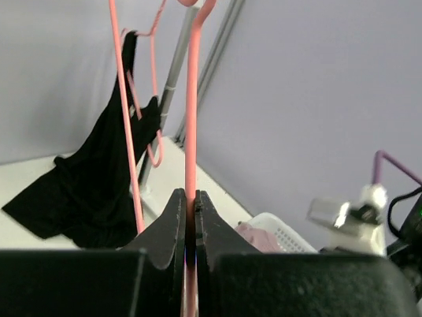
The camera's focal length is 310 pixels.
Seen from the camera, the point at (x=353, y=109) lies at a depth of 0.759 m.
Of the point at (x=112, y=117) and the point at (x=263, y=152), the one in front from the camera's view is the point at (x=112, y=117).
The scene depth at the point at (x=75, y=207) is 0.654 m.
Of the two, the point at (x=248, y=4) and the point at (x=386, y=108), the one nearest the camera is the point at (x=386, y=108).
Taking depth into account, the point at (x=386, y=108) and the point at (x=112, y=117) are 0.618 m apart.
Along the camera's viewing axis, the point at (x=240, y=93) is 0.955 m out.
The 3D distance between the point at (x=75, y=207) and the point at (x=353, y=109) comes to 0.691 m.
